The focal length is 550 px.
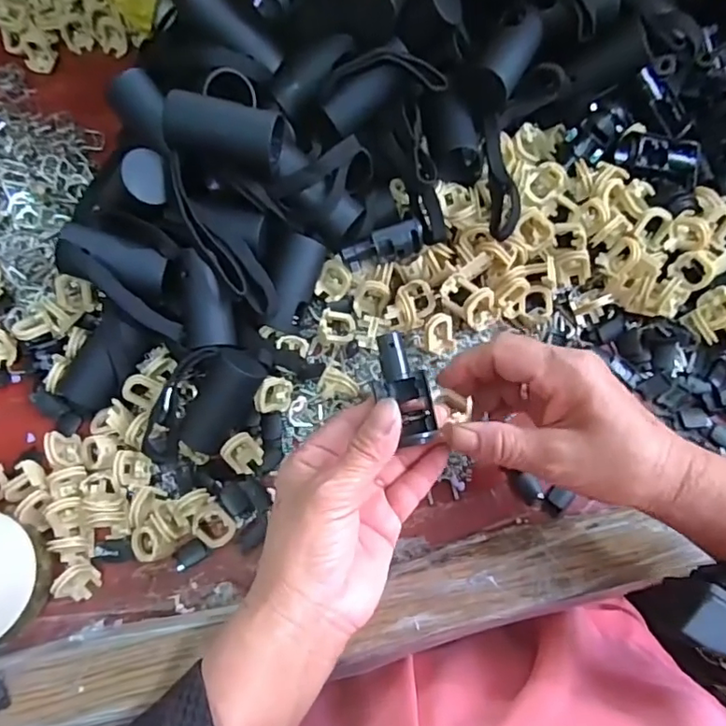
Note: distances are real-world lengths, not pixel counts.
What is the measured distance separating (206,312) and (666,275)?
0.981ft

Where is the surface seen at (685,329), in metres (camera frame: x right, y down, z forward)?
(0.215, -0.020, 0.372)

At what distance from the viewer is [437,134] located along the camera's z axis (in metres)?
0.38

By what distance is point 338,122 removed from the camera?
368mm

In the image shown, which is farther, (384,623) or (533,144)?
(533,144)

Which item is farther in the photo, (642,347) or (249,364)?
(642,347)

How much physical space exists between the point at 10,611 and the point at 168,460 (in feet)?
0.38

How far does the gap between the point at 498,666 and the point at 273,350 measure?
0.24 metres

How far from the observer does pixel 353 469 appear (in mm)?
238

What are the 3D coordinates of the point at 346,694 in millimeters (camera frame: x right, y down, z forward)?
(-11, 211, 325)

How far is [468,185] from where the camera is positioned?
1.274 feet

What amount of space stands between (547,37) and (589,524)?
1.015ft

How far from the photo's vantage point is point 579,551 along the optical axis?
31.3 centimetres

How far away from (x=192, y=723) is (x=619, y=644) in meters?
0.32

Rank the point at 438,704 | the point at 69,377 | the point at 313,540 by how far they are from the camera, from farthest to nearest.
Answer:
the point at 69,377, the point at 438,704, the point at 313,540

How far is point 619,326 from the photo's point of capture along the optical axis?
0.38 metres

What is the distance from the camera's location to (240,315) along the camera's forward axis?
0.36 meters

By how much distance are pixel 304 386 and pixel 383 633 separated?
162mm

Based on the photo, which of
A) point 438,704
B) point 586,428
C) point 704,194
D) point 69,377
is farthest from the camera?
point 704,194

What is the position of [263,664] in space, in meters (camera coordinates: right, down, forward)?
(-0.041, 0.124, 0.212)

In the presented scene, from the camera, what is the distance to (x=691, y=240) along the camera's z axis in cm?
37.2

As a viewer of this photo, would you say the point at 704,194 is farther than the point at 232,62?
Yes

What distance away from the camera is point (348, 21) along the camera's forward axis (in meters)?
0.36
